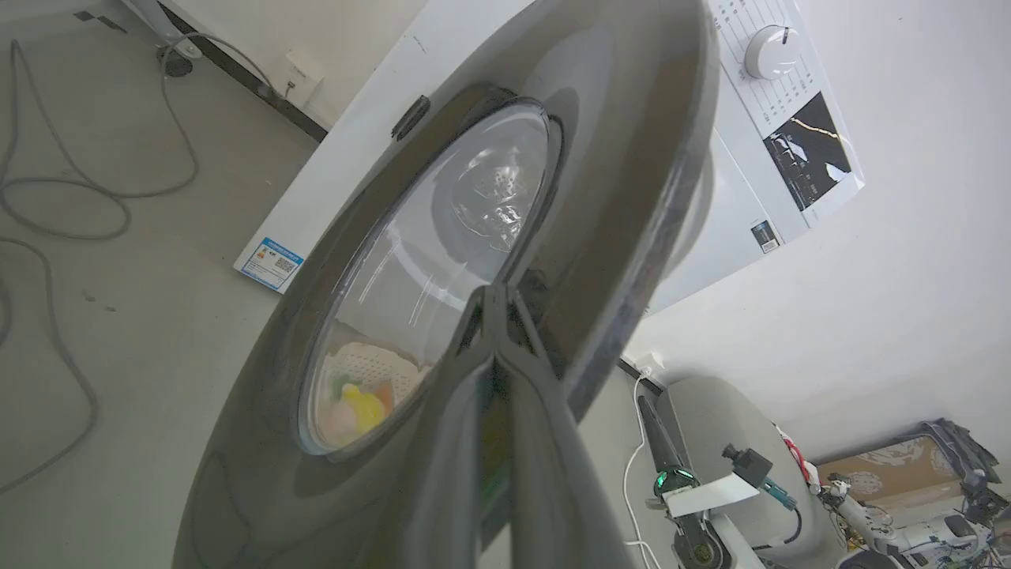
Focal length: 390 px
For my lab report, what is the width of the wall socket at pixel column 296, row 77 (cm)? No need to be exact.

11 centimeters

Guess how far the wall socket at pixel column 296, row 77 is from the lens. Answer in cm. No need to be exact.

96 centimeters

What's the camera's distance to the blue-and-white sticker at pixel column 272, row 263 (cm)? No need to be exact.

68 centimeters

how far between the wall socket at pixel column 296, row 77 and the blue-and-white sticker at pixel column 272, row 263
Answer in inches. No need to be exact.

23 inches

